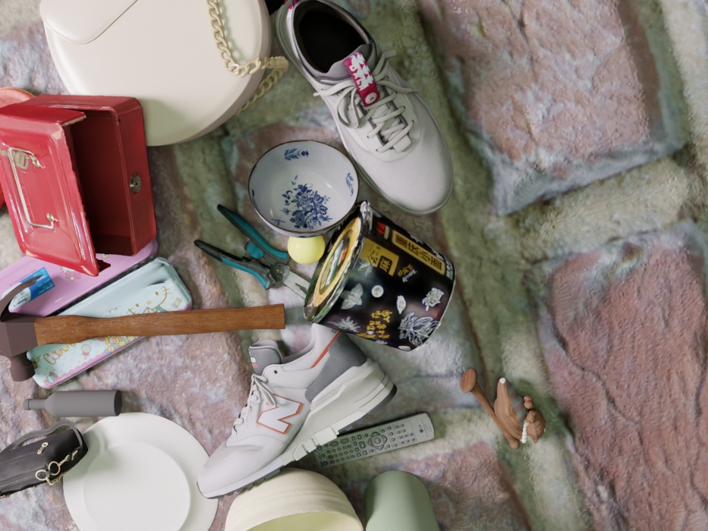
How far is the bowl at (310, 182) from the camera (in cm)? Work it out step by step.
Edges: (247, 188), (358, 188)
Actual size parallel to the image plane ≈ 11.5 cm
Size in the image = 358 - 247 = 111 px
Focal length ≈ 700 px
Depth = focal length · actual size / size in the image = 700 · 11.5 / 111 = 72.5 cm
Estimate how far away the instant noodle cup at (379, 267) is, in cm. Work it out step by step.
Edges: (323, 254), (446, 308)
Actual size parallel to the image plane ≈ 13.5 cm
Size in the image = √((446 - 323)² + (308 - 254)²) = 134 px
Depth = focal length · actual size / size in the image = 700 · 13.5 / 134 = 70.5 cm
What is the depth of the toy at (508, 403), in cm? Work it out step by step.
Edges: (470, 368), (535, 442)
Actual size parallel to the image plane ≈ 10.6 cm
Size in the image = √((535 - 470)² + (442 - 368)²) = 98 px
Depth = focal length · actual size / size in the image = 700 · 10.6 / 98 = 75.7 cm
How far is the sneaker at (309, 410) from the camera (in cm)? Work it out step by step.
Edges: (199, 490), (388, 377)
Actual size parallel to the image plane ≈ 24.0 cm
Size in the image = √((388 - 199)² + (490 - 377)²) = 220 px
Depth = focal length · actual size / size in the image = 700 · 24.0 / 220 = 76.4 cm
